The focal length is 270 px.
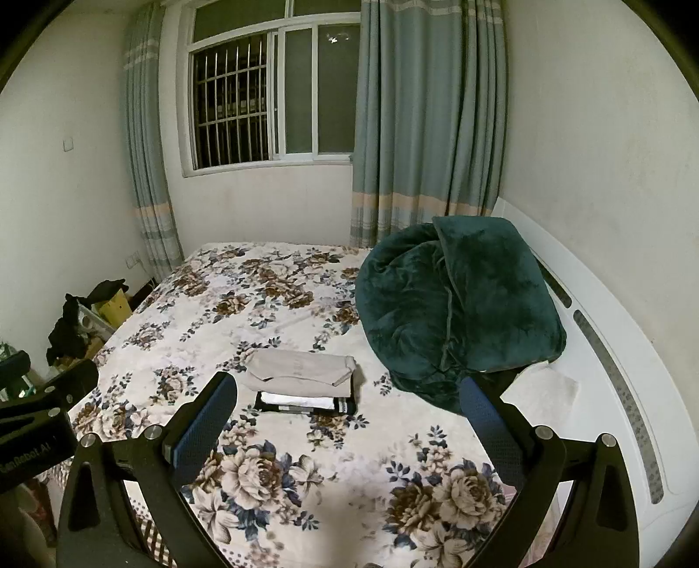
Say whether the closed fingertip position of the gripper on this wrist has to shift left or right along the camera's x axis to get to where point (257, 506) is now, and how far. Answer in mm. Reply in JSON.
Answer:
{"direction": "left", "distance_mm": 264}

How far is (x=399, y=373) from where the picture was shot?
3.158 ft

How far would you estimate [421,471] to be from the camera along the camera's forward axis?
68.1cm

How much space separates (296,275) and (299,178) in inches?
32.70

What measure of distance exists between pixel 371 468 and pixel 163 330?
43.77 inches

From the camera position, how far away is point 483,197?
66.31 inches

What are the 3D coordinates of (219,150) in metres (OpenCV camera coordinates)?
(-1.100, -1.244, 1.886)

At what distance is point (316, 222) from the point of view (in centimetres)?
203.5

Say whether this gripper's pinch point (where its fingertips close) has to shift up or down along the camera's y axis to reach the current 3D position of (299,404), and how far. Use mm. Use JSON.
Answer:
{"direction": "down", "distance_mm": 327}

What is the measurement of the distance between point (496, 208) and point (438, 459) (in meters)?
1.672

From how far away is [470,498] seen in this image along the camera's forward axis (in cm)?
57.8

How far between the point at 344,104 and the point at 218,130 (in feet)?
3.584

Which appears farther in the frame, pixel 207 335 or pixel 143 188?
pixel 143 188

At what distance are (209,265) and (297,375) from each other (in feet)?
3.641

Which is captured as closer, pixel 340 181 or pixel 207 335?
pixel 207 335

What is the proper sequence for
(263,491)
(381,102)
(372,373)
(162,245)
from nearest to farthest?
(263,491) → (372,373) → (381,102) → (162,245)

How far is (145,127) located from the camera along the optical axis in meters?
1.361

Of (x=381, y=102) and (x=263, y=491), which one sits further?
(x=381, y=102)

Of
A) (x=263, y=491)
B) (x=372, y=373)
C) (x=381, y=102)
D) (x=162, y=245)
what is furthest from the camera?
(x=162, y=245)

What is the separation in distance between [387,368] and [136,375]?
1067 mm

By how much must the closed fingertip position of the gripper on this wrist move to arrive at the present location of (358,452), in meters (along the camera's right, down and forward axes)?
(0.037, 0.473, 0.620)

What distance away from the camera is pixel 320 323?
1.234 meters

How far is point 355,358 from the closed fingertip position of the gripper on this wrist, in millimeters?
979

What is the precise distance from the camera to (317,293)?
141.6 cm

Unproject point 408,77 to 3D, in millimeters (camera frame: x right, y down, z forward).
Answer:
(400, -1390, 1273)

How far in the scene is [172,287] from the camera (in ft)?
4.449

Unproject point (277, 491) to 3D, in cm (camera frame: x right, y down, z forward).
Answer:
(-20.6, 59.0, 62.0)
